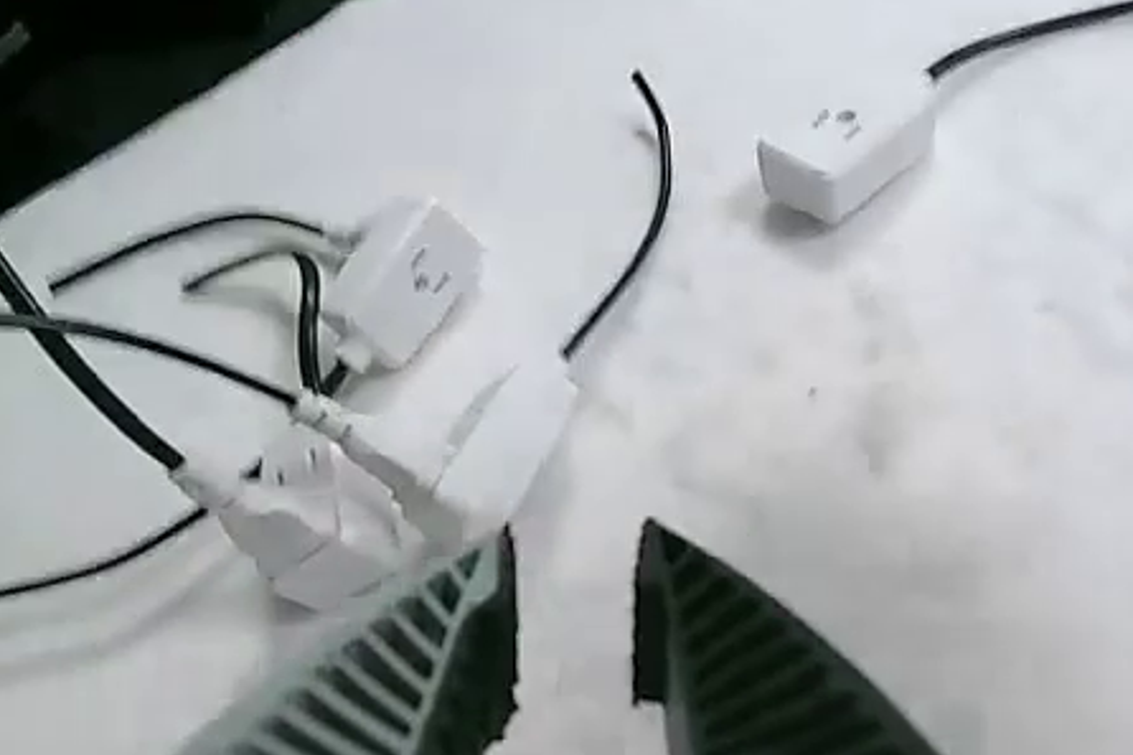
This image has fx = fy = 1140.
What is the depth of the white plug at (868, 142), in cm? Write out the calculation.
Physical size: about 5.1 cm
Endpoints: (771, 195), (931, 108)
Size in the image = sqrt((931 - 771)^2 + (195 - 108)^2) = 182 px
Distance from the camera = focal length * physical size / size in the image = 1140 * 5.1 / 182 = 31.9 cm
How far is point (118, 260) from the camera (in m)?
0.426
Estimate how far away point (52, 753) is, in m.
0.296
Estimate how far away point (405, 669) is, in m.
0.102
